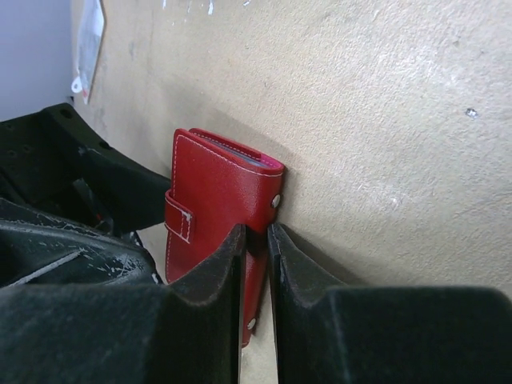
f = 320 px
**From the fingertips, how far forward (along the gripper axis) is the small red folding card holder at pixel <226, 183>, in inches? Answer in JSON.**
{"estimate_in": 0.6}

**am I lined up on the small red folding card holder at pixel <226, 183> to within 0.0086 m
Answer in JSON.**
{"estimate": false}

